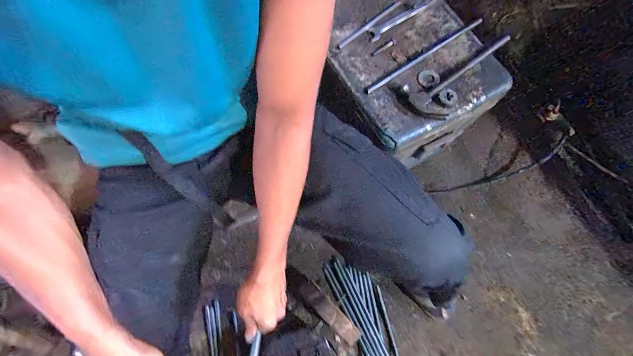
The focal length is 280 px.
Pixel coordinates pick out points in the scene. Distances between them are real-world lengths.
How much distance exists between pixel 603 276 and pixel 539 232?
19.0cm

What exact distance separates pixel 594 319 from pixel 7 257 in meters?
1.277

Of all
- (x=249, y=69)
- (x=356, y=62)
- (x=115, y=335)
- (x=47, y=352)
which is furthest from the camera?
(x=47, y=352)

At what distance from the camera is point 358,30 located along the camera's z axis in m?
0.643

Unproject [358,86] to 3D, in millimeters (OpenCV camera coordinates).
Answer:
(89, -192, 597)

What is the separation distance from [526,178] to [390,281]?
1.810 feet

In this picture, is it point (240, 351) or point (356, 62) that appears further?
point (240, 351)

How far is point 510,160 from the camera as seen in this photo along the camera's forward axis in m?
0.929

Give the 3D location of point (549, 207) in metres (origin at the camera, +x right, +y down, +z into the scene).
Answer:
(0.722, 0.091, 0.878)

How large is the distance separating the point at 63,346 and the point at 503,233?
1.342m

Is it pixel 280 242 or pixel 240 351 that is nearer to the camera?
pixel 280 242

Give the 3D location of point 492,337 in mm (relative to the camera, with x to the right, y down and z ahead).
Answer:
(497, 451, 801)

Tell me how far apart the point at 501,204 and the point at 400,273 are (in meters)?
0.449

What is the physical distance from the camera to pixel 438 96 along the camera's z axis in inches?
22.48

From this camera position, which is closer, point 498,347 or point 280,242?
point 280,242

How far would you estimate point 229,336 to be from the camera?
0.770 meters

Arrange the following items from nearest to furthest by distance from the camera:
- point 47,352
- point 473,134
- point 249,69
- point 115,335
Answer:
point 249,69
point 115,335
point 47,352
point 473,134

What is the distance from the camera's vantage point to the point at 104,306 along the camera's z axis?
0.340 metres

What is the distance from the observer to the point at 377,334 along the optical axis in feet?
2.578

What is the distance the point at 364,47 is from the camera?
626 millimetres

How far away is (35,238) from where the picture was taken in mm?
304

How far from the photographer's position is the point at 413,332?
31.04 inches

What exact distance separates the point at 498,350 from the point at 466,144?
641 millimetres
